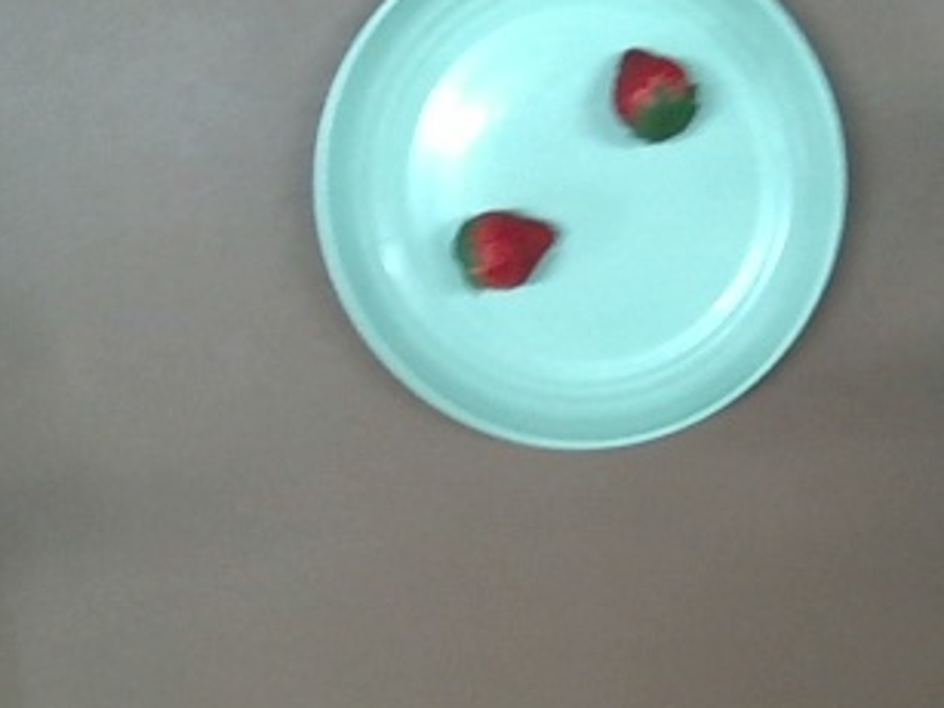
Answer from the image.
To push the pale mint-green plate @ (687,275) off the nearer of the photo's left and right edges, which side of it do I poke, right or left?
Left.
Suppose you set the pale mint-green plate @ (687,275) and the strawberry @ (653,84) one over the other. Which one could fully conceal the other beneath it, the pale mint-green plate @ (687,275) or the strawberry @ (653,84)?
The pale mint-green plate.
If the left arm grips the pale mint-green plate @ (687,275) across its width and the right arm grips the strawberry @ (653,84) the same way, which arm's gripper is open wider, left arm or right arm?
Left arm.
